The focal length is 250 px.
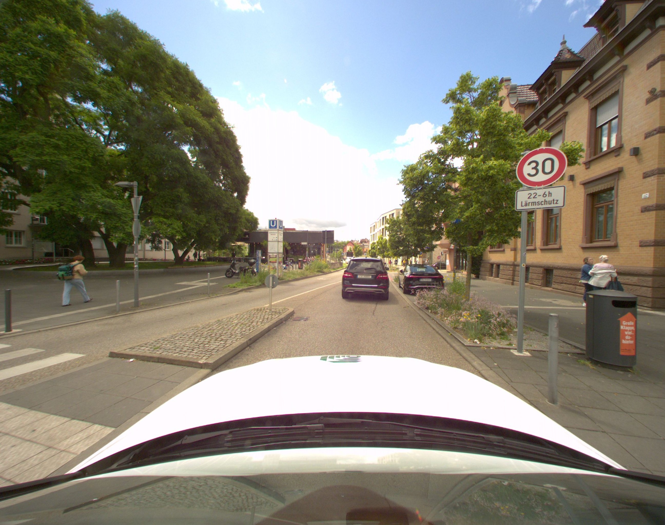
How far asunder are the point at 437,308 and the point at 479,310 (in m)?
1.49

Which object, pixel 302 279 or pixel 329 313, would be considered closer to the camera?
pixel 329 313

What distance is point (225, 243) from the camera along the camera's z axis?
2412 cm

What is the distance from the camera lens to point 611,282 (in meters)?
7.48

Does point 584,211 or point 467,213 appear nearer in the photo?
point 467,213

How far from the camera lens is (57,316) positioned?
6613mm

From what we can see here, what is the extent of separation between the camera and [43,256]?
85.6ft

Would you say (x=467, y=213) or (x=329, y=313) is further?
(x=329, y=313)

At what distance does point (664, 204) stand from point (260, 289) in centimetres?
1530

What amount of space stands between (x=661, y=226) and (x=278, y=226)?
16545 mm

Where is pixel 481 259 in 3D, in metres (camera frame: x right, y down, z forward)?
(12.34, -0.10, 21.23)

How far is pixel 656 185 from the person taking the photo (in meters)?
7.61

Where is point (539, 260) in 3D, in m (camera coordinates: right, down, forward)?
(10.75, -0.02, 13.19)

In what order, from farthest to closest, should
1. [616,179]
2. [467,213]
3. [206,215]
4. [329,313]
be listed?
[206,215], [616,179], [329,313], [467,213]

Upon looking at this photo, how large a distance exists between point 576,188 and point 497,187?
355 inches

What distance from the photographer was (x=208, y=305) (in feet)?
28.2

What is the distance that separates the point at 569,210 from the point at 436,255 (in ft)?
125

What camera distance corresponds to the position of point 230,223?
20611mm

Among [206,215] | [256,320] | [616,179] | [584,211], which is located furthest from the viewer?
[206,215]

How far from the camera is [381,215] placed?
75.0 meters

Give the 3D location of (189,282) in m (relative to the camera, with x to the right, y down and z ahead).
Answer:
(-8.07, 1.19, 13.65)

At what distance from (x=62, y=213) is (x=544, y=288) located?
2571cm

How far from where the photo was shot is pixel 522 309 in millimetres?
7619
